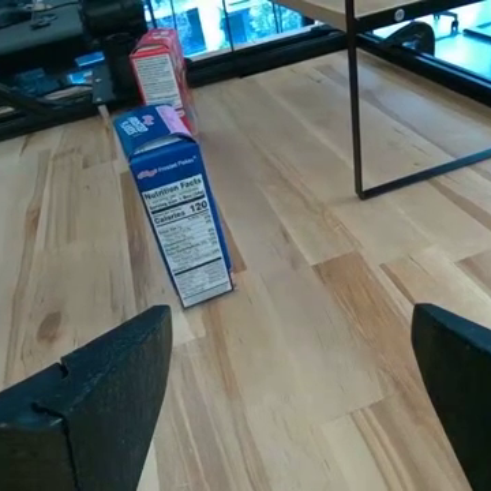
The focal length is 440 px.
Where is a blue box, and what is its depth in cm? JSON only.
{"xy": [160, 147], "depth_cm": 24.8}
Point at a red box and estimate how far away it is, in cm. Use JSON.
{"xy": [157, 55], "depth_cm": 43.4}
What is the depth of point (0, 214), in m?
0.481
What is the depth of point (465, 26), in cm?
333.8
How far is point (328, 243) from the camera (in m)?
0.352
